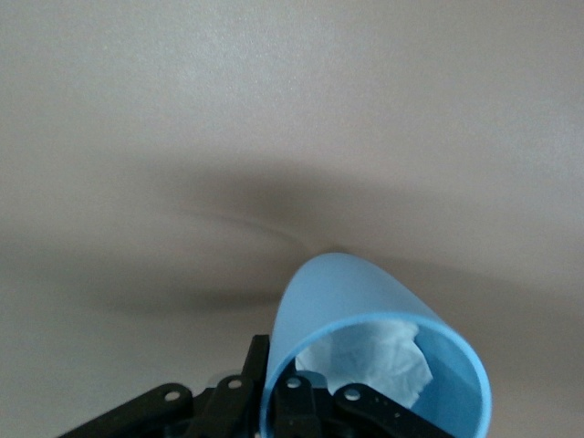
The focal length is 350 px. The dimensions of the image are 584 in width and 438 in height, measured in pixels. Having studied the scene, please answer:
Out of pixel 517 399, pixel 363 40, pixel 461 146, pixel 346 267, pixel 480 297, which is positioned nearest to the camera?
pixel 346 267

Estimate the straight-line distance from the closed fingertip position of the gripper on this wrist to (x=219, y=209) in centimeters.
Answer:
10.6

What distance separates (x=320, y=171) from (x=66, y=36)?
6.52 inches

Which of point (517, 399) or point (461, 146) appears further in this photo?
point (517, 399)

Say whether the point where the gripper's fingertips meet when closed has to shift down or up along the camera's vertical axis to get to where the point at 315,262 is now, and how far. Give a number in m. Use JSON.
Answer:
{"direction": "up", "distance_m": 0.038}

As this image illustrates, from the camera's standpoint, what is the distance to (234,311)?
25.5cm

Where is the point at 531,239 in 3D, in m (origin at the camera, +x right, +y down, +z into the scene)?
(0.175, 0.012, 0.259)

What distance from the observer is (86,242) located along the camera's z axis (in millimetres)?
231

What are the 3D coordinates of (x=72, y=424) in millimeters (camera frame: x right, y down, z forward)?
(-171, 155, 270)

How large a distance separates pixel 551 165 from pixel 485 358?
0.158m

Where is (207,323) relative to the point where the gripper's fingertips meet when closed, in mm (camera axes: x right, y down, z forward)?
(-53, 11, 91)

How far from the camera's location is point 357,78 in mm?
217

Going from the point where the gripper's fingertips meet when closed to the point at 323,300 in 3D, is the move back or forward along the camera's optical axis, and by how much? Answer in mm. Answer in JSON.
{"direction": "back", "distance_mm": 26}

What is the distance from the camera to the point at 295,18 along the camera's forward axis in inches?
8.05

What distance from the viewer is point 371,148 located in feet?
0.755

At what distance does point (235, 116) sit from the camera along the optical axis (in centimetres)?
21.7

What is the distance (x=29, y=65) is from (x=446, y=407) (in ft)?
0.910

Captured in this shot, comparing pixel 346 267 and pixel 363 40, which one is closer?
pixel 346 267

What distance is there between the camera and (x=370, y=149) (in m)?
0.230

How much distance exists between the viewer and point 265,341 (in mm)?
153

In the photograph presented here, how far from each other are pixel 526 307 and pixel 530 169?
110mm

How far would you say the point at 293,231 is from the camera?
0.241m

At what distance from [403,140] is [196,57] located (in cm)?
13.8

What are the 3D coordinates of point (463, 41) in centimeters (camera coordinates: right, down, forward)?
(10.4, -11.2, 21.6)

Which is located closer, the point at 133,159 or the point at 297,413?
the point at 297,413

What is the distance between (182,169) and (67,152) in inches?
2.70

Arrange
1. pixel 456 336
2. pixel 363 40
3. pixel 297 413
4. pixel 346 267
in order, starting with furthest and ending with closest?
pixel 363 40, pixel 346 267, pixel 456 336, pixel 297 413
